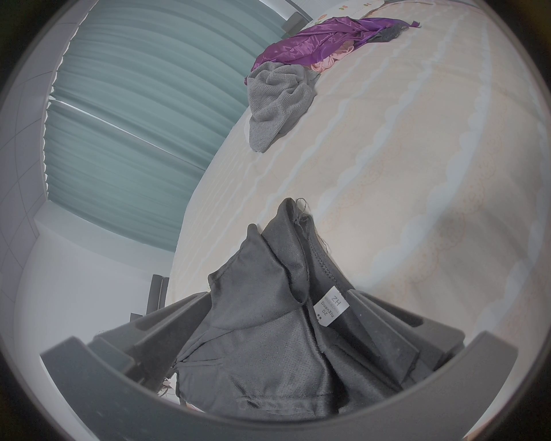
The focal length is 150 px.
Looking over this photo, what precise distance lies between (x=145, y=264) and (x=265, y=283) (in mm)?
2592

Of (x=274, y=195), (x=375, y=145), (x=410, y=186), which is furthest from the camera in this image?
(x=274, y=195)

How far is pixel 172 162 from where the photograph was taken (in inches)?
51.53

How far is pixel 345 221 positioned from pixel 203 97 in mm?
1571

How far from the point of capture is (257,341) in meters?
0.117

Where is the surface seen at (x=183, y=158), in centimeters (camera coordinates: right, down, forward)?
(-94.7, -64.9, 131.9)

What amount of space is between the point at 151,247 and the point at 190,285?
7.741ft

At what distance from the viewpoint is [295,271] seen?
12.1 centimetres

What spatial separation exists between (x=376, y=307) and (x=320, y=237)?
2.96 inches

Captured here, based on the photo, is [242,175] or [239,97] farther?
[239,97]

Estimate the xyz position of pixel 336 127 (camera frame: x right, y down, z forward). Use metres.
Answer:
(0.076, -0.115, 0.157)

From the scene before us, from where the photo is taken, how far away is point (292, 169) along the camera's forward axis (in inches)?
7.71

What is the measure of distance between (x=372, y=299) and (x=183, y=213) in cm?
212.6

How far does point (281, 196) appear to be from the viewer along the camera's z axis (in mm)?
191

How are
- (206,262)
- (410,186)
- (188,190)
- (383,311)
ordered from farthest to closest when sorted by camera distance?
(188,190) > (206,262) > (410,186) > (383,311)

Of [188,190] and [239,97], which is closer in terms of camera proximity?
[239,97]

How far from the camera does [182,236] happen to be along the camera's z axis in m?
0.863

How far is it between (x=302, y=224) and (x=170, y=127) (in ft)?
5.387

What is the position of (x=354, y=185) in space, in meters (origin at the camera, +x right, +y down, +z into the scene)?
(0.069, -0.031, 0.118)

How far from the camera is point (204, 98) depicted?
1.009m

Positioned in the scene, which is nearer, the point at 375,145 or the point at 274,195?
the point at 375,145

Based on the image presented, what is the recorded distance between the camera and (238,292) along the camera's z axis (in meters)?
0.173

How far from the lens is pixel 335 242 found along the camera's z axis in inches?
4.56
